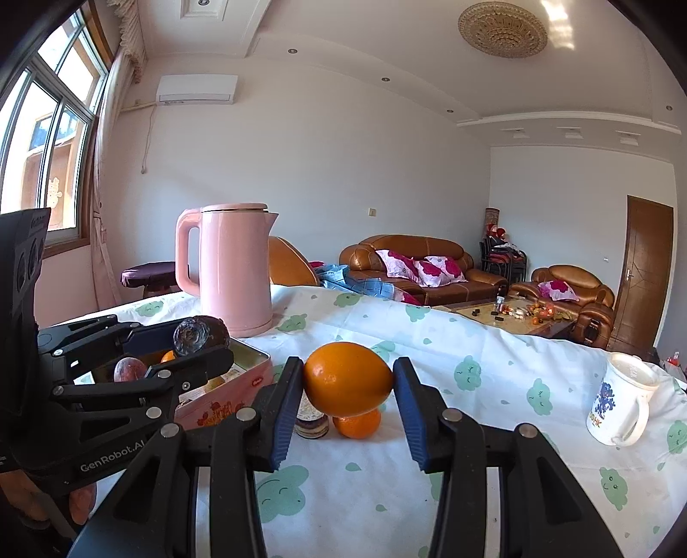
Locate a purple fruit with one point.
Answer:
[128, 370]

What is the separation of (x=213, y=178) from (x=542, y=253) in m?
4.48

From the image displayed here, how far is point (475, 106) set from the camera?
8.706 feet

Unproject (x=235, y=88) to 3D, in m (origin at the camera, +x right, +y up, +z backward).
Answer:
(-1.101, 2.060, -1.843)

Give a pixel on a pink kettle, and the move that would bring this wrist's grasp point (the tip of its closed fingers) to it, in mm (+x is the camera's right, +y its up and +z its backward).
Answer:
[234,265], offset (-187, 86, -277)

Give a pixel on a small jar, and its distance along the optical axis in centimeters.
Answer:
[311,423], 22.0 centimeters

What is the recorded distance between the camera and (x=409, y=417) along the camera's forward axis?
0.281 ft

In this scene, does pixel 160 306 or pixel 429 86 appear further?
pixel 429 86

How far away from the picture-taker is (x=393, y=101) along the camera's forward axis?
2.70 metres

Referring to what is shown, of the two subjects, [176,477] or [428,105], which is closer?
[176,477]

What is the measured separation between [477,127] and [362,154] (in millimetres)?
2208

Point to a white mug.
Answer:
(620, 403)

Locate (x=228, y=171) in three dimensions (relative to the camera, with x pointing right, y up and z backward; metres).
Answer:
(-1.118, 1.174, -2.123)

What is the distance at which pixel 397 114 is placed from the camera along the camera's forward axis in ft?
9.14

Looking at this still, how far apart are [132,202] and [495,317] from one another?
314.9 centimetres

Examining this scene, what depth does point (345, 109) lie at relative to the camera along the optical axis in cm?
247.2

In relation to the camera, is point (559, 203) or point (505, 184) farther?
point (505, 184)

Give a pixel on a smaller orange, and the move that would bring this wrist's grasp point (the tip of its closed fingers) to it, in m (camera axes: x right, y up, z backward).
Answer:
(359, 423), offset (0.011, -0.082, -0.097)

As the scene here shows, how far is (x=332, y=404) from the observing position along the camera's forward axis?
0.10 m

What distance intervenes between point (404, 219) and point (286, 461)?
10.947 ft

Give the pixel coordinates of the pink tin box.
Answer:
[253, 364]

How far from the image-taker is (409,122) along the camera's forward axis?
2.90 m

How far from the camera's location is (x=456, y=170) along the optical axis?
11.484 ft
